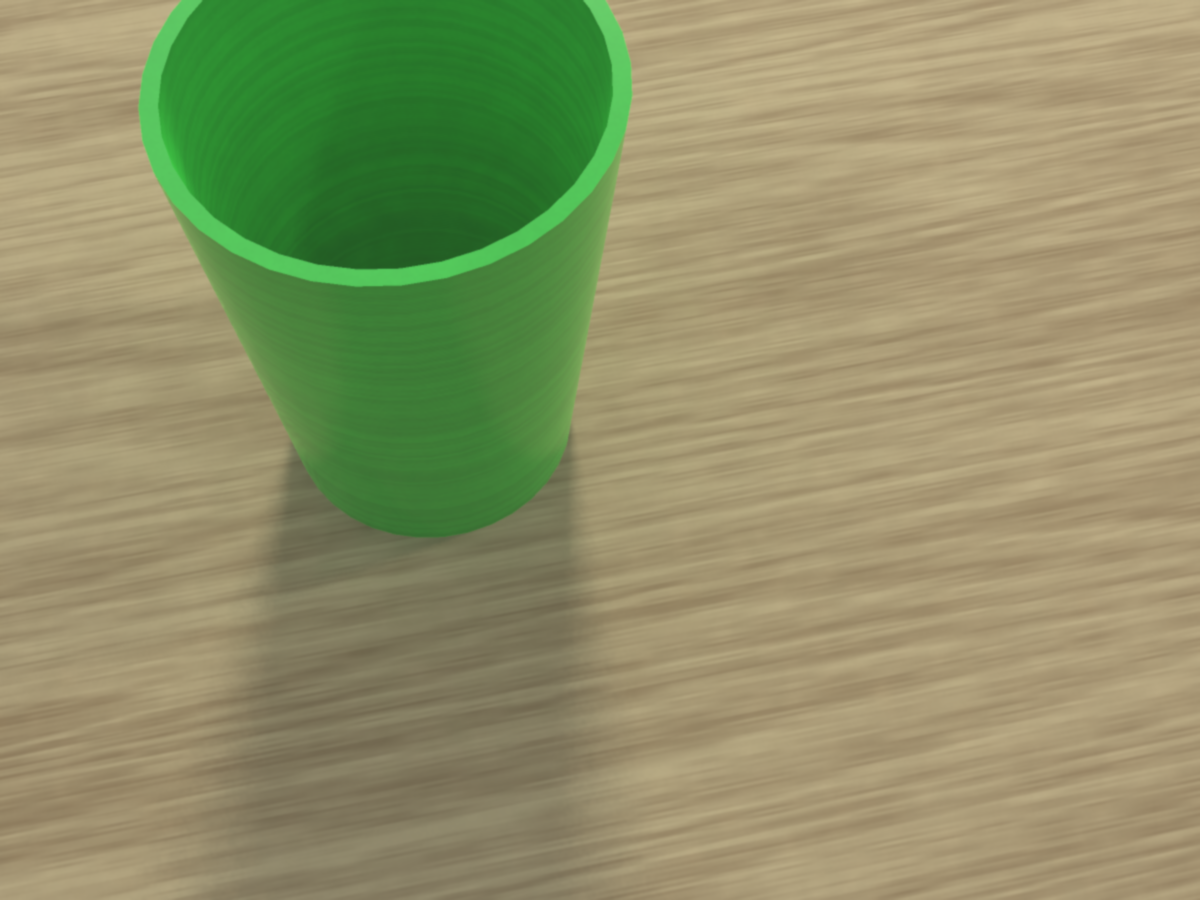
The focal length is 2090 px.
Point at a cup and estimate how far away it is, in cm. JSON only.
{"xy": [400, 185], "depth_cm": 38.9}
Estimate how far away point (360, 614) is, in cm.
38.6
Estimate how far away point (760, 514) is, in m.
0.396
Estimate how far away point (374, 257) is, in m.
0.402
